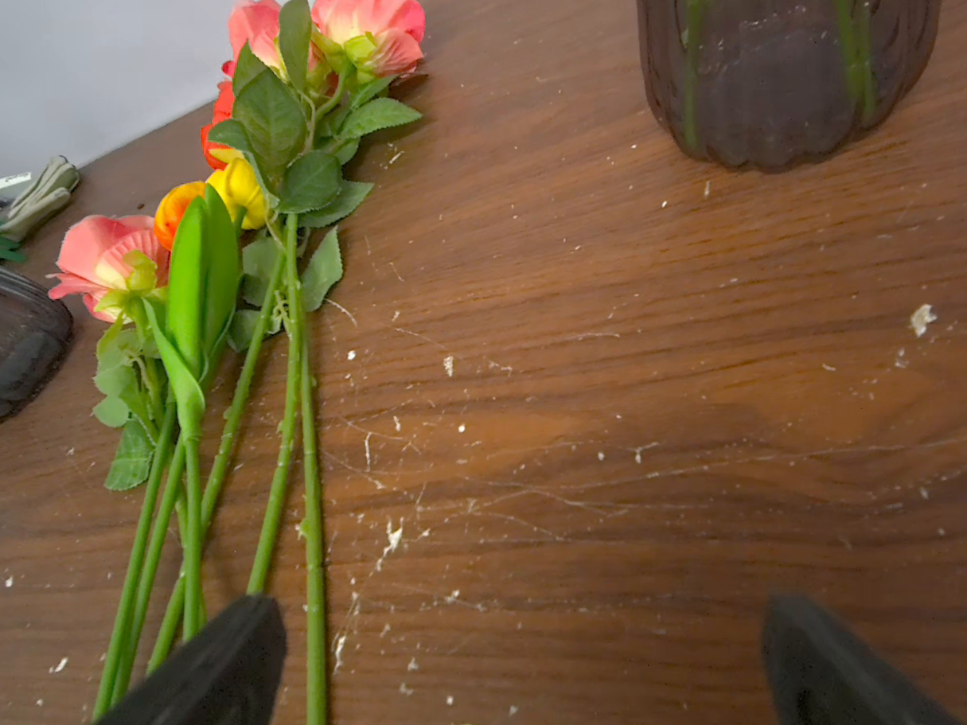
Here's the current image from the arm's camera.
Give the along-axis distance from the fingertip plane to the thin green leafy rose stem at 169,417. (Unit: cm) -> 16.2 cm.
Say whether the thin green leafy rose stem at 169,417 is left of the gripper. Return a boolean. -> True
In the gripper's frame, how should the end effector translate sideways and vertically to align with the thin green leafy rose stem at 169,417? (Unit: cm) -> 16.7 cm to the left / 7.7 cm down.
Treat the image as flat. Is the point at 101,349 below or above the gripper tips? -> Above.
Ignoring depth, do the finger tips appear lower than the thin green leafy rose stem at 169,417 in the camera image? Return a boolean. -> True.
